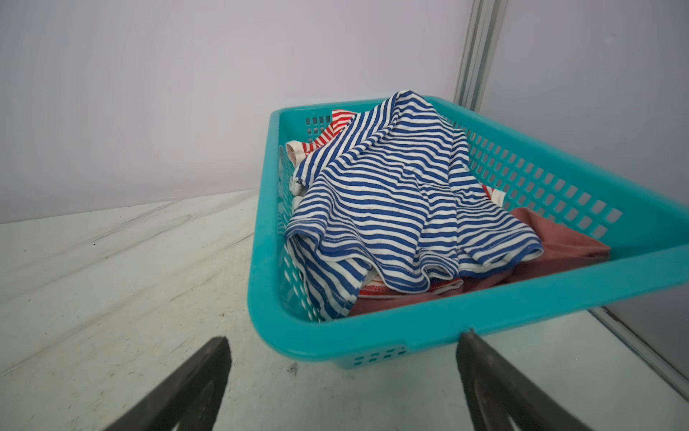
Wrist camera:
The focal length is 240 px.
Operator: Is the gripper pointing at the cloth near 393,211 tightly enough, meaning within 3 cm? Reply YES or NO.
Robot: NO
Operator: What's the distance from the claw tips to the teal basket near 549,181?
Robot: about 24.5 cm
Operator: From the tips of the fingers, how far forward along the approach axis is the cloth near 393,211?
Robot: about 14.3 cm
